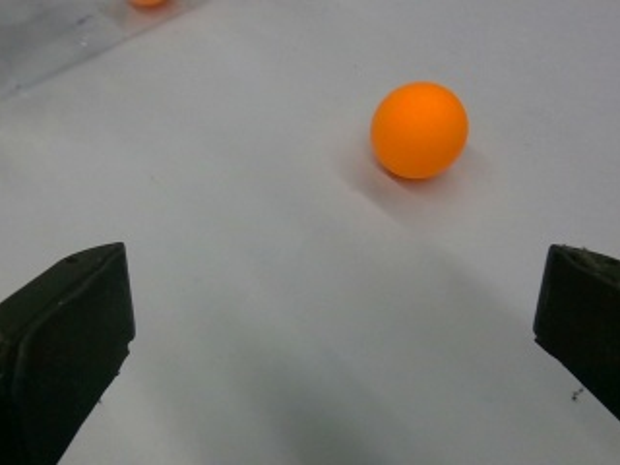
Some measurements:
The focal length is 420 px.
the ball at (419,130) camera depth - 164 mm
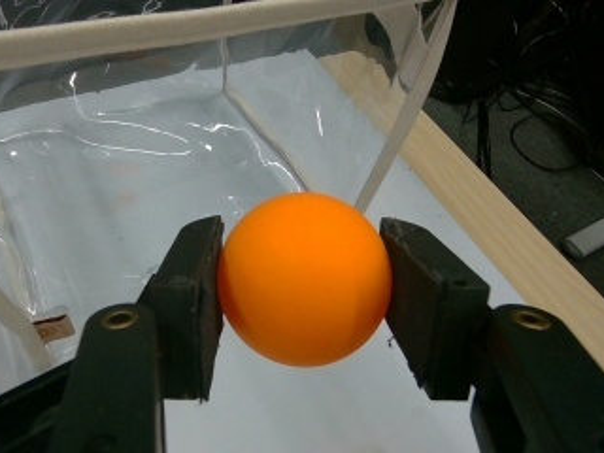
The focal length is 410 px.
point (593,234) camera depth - 1281 mm
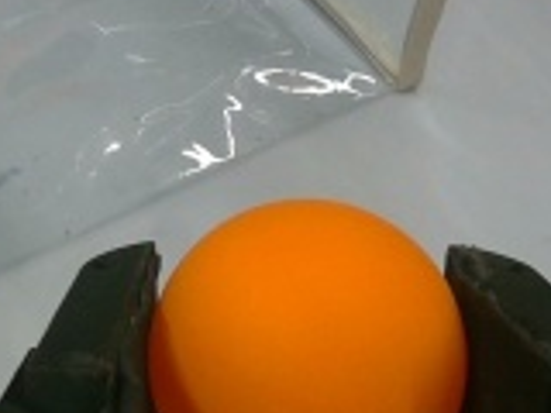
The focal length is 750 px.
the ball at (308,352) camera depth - 68 mm
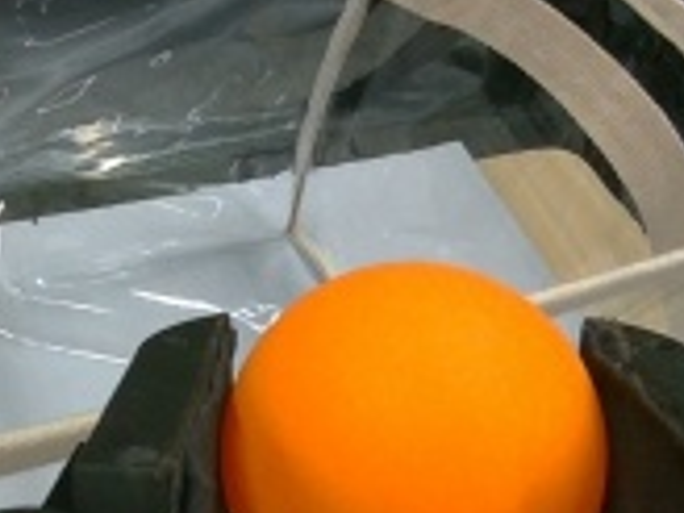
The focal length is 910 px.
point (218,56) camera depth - 332 mm
